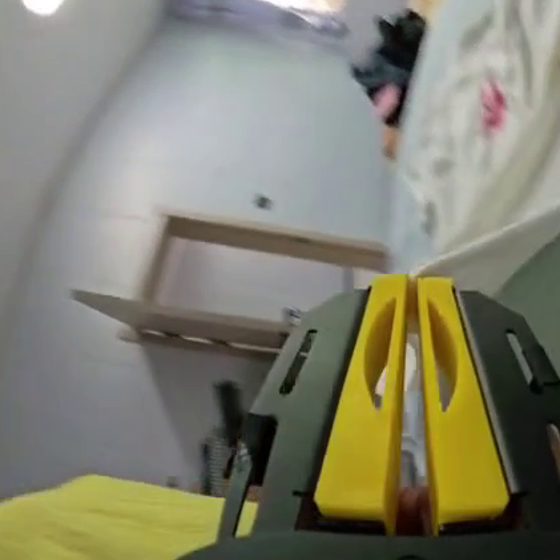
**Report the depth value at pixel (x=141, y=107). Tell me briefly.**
3.93 meters from the camera.

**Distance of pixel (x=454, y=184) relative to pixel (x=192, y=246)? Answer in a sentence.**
I get 3.35 meters.

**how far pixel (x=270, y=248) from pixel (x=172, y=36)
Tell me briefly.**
Somewhere around 3.11 meters.

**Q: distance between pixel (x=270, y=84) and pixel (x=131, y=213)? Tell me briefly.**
About 2.14 meters, straight-line.

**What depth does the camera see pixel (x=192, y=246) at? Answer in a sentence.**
That's 3.85 meters.

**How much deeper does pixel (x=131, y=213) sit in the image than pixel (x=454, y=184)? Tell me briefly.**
2.82 meters, approximately.

